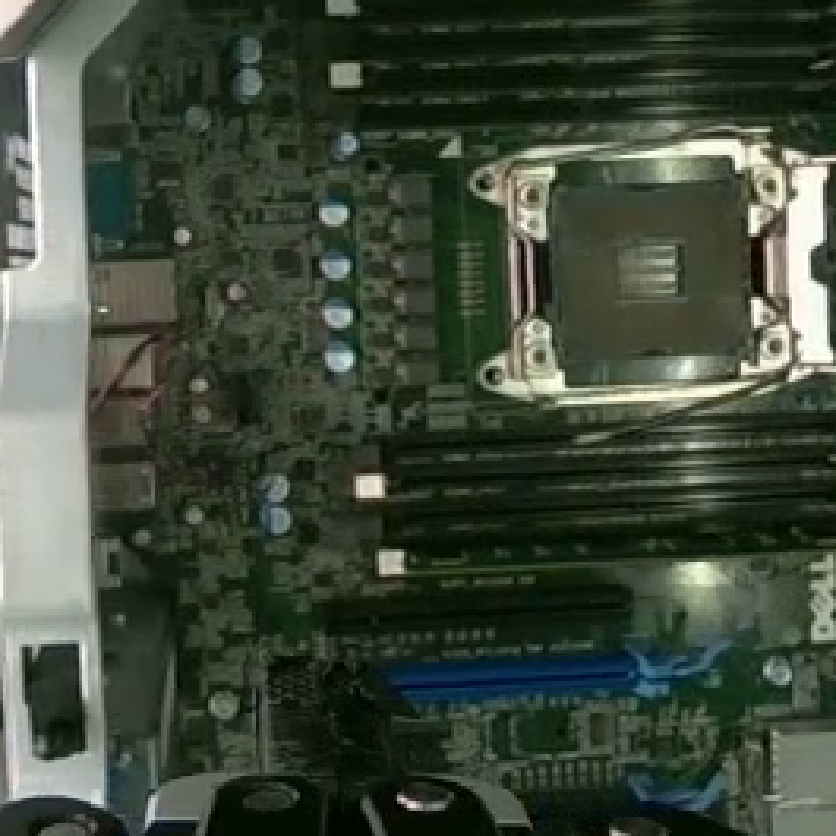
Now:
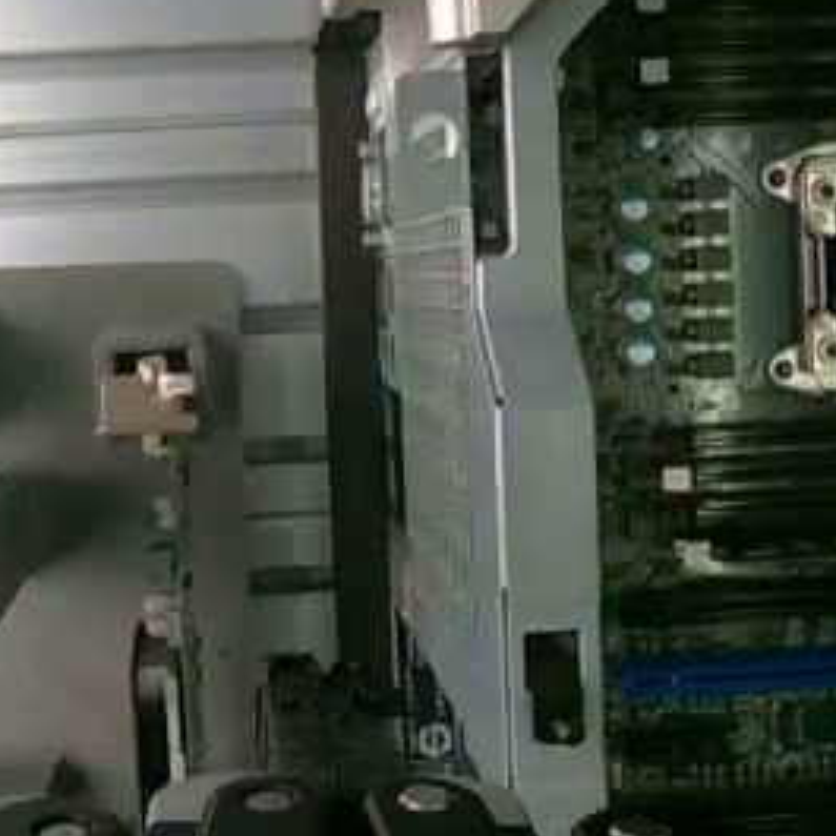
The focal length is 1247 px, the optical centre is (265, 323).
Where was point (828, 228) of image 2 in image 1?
[536, 233]
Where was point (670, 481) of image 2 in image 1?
[363, 488]
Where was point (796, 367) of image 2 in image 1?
[506, 373]
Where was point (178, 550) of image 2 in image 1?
out of view
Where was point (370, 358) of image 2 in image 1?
hidden
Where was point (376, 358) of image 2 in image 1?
hidden
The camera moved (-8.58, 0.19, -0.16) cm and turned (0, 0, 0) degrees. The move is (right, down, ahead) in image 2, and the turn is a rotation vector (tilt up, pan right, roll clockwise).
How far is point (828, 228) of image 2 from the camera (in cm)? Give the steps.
Match in image 1: (536, 233)
Lens distortion: small
Corrected for the turn = (536, 233) rotated by (0, 0, 0) degrees = (536, 233)
Parallax in x = 536 - 828 = -292 px
Pixels from centre = 536 - 265 = 271 px
Depth = (focal length · move right - pixels from centre · move ahead) / parallax = (1247 · (-8.58) - 271 · (-0.16)) / (-292) = (-10699.26 - (-43.36)) / (-292) = -10655.9 / (-292) = 36.5 cm
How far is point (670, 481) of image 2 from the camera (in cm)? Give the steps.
Match in image 1: (363, 488)
Lens distortion: small
Corrected for the turn = (363, 488) rotated by (0, 0, 0) degrees = (363, 488)
Parallax in x = 363 - 670 = -307 px
Pixels from centre = 363 - 265 = 98 px
Depth = (focal length · move right - pixels from centre · move ahead) / parallax = (1247 · (-8.58) - 98 · (-0.16)) / (-307) = (-10699.26 - (-15.68)) / (-307) = -10683.58 / (-307) = 34.8 cm
